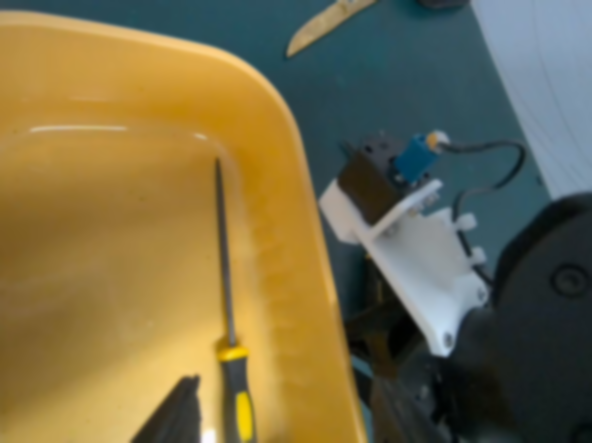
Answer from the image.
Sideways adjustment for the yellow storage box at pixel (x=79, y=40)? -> Left 9.1 cm.
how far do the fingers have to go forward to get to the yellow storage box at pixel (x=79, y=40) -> 9.6 cm.
